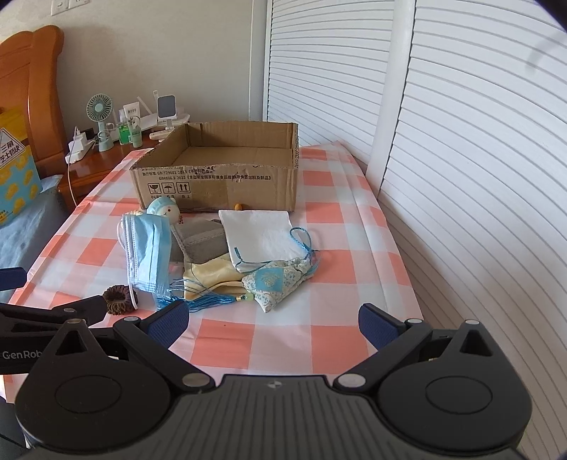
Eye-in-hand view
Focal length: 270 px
1. How far apart are pixel (168, 159) and pixel (258, 122) in real space, point to point? Reply in plain English.
Just about 20.5 cm.
2. How far apart are pixel (310, 216) and pixel (356, 250) in real space, point to point? Reply in plain English.
Just about 9.2 cm.
3. How far apart are pixel (107, 209) and pixel (383, 179) in real space, point to point? Reply in plain English.
Just about 52.3 cm.
4. From this vantage point, how far off is pixel (258, 122)? Reply in plain English.
Looks like 53.0 cm.
5. In this photo, does pixel (168, 159) lie less than 90 cm from the point the shot was taken from? Write 1 for yes and 0 for no.
1
